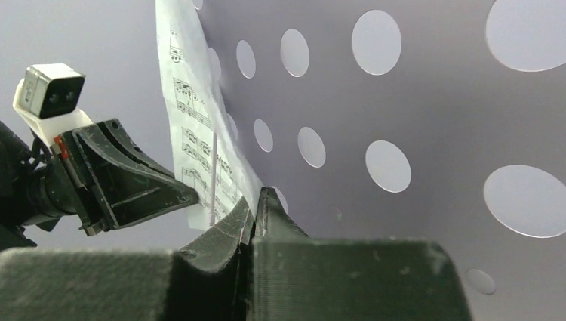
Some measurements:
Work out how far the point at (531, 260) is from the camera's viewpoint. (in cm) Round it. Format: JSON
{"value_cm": 9}
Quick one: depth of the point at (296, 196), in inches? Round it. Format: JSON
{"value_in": 7}
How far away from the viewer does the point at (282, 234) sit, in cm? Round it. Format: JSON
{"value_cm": 9}
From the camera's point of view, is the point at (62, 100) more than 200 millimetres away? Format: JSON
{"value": true}
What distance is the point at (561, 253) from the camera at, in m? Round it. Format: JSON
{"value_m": 0.08}
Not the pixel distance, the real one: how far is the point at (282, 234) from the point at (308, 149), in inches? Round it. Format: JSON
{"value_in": 3}
